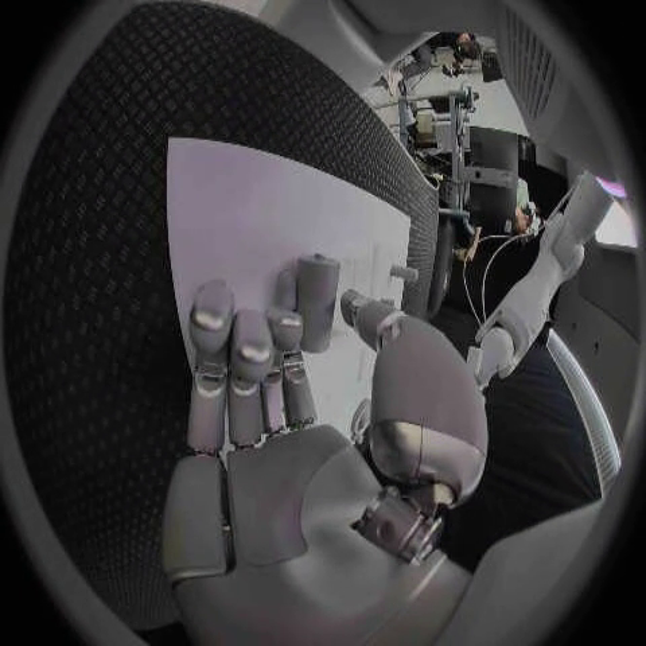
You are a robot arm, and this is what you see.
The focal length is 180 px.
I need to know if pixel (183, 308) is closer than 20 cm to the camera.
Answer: yes
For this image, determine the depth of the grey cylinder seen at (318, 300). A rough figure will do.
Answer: ~13 cm
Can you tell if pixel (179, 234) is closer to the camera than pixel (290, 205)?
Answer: yes
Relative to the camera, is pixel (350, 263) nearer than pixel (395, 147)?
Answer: yes
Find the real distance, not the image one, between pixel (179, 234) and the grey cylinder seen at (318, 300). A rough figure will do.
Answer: ~10 cm
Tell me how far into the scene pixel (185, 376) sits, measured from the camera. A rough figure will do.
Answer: ~10 cm
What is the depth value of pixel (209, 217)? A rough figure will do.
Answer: ~9 cm
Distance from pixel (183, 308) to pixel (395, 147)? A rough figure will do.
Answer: ~34 cm
